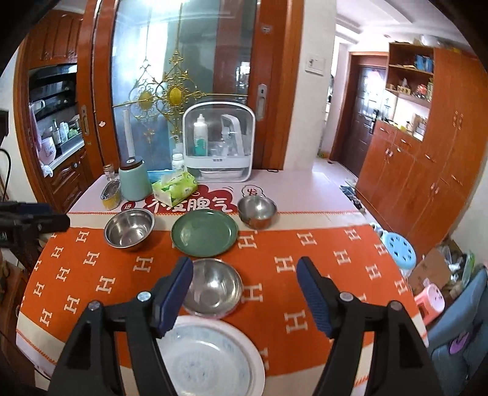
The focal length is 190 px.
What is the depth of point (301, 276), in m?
0.11
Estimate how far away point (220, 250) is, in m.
0.45
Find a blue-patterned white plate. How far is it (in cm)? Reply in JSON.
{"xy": [207, 362], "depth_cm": 23.8}
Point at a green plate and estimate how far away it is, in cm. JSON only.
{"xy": [204, 233], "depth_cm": 49.3}
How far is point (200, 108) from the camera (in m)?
0.57
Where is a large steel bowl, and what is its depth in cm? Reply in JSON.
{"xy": [130, 228], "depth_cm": 46.5}
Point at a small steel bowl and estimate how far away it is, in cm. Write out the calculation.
Pixel: (257, 210)
Edge pixels: (240, 199), (272, 222)
Size in pixels = sqrt((272 - 240)**2 + (222 - 199)**2) = 39 px
Real size ~ 11.5 cm
Depth = focal length * real size / size in pixels = 190 * 11.5 / 39 = 56.0 cm
